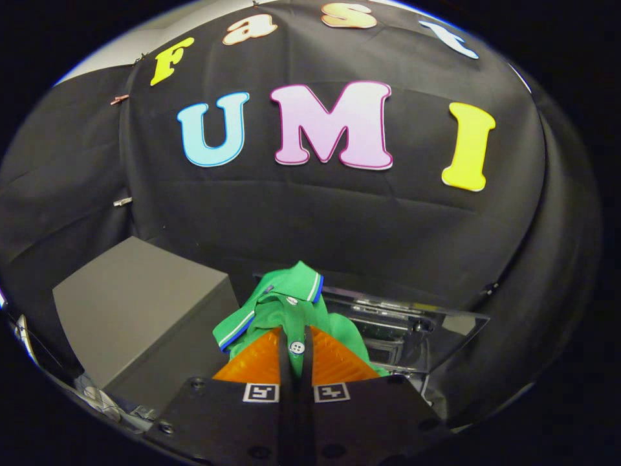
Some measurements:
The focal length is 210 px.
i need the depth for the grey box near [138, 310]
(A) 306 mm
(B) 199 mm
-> B
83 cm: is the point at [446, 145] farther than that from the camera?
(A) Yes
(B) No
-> B
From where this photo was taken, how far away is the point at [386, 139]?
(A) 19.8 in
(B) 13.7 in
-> A
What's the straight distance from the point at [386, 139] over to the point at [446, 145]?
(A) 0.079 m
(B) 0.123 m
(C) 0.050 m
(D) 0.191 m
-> D
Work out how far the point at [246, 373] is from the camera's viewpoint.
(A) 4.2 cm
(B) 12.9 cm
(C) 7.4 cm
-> C
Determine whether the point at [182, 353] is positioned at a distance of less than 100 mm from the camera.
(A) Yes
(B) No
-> B
